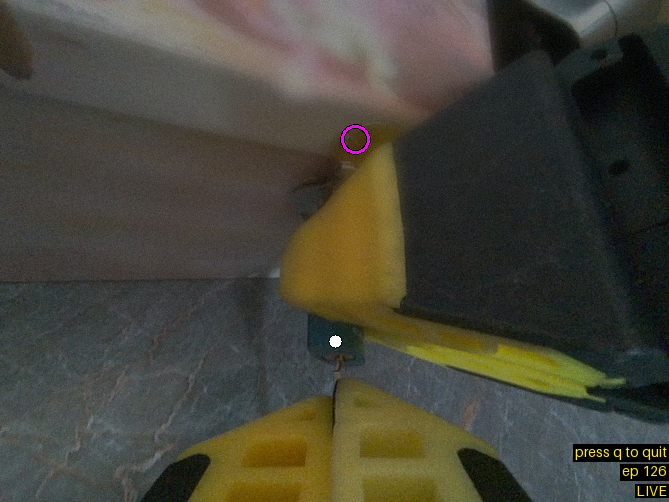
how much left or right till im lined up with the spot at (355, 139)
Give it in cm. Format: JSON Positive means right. {"right_cm": 0.4}
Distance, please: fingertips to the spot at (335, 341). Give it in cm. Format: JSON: {"estimate_cm": 1.5}
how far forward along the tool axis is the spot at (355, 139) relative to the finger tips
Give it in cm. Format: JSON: {"estimate_cm": 2.5}
